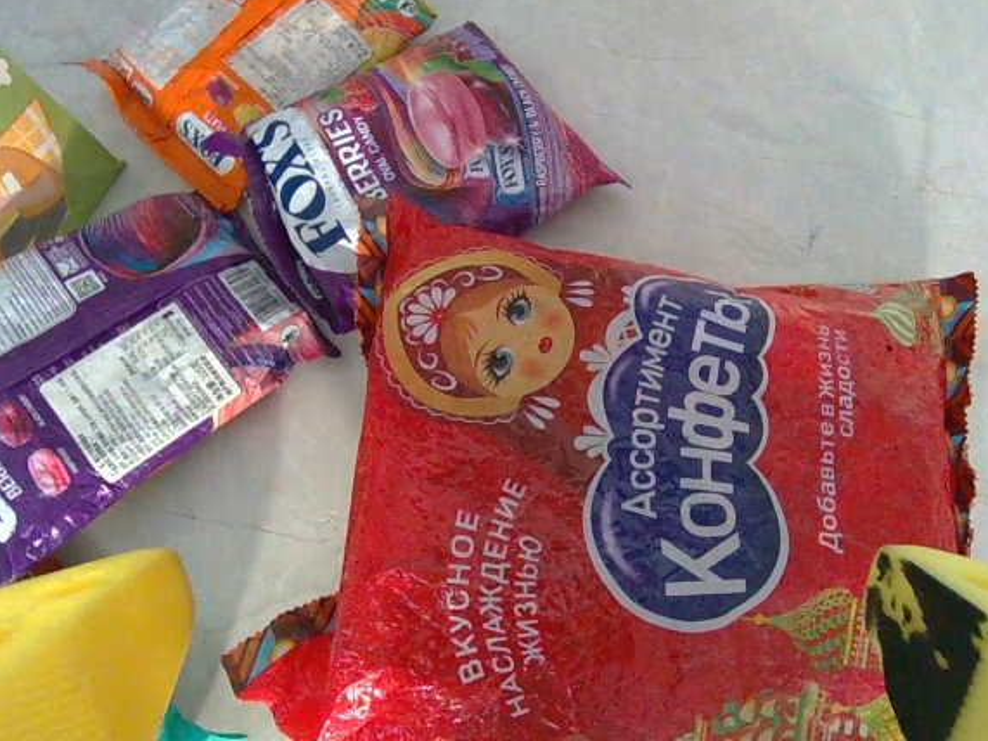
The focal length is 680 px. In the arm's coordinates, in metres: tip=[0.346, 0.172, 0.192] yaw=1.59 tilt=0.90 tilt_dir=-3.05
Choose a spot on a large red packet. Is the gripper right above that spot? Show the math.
Large red packet: pixel (634, 502)
Spot straight below the gripper: (562, 615)
Gap right in the picture ≈ 0.023 m
Gap up in the picture ≈ 0.032 m
Picture right, in the arm's axes = (cos(yaw), sin(yaw)) = (cos(1.59), sin(1.59)) = (-0.019, 1.000)
Picture up, in the arm's axes = (-sin(yaw), cos(yaw)) = (-1.000, -0.019)
Move = gap right × picture right + gap up × picture up = 0.023 × (-0.019, 1.000) + 0.032 × (-1.000, -0.019) = (-0.032, 0.022) m
Target = tip + move = (0.346, 0.172) + (-0.032, 0.022) = (0.314, 0.194) m
Distance to move = √((-0.032)² + 0.022²) = 0.039 m
Lined up (within 0.02 m)? 0.039 ≥ 0.02, so no
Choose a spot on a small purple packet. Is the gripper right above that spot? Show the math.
Small purple packet: pixel (445, 127)
Spot straight below the gripper: (562, 615)
Gap right in the picture ≈ -0.047 m
Gap up in the picture ≈ 0.208 m
Picture right, in the arm's axes = (cos(yaw), sin(yaw)) = (cos(1.59), sin(1.59)) = (-0.019, 1.000)
Picture up, in the arm's axes = (-sin(yaw), cos(yaw)) = (-1.000, -0.019)
Move = gap right × picture right + gap up × picture up = -0.047 × (-0.019, 1.000) + 0.208 × (-1.000, -0.019) = (-0.207, -0.051) m
Target = tip + move = (0.346, 0.172) + (-0.207, -0.051) = (0.139, 0.121) m
Distance to move = √((-0.207)² + (-0.051)²) = 0.213 m
Lined up (within 0.02 m)? 0.213 ≥ 0.02, so no
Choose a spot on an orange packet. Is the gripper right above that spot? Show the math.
Orange packet: pixel (303, 12)
Spot straight below the gripper: (562, 615)
Gap right in the picture ≈ -0.124 m
Gap up in the picture ≈ 0.290 m
Picture right, in the arm's axes = (cos(yaw), sin(yaw)) = (cos(1.59), sin(1.59)) = (-0.019, 1.000)
Picture up, in the arm's axes = (-sin(yaw), cos(yaw)) = (-1.000, -0.019)
Move = gap right × picture right + gap up × picture up = -0.124 × (-0.019, 1.000) + 0.290 × (-1.000, -0.019) = (-0.288, -0.130) m
Target = tip + move = (0.346, 0.172) + (-0.288, -0.130) = (0.058, 0.042) m
Distance to move = √((-0.288)² + (-0.130)²) = 0.316 m
Lined up (within 0.02 m)? 0.316 ≥ 0.02, so no
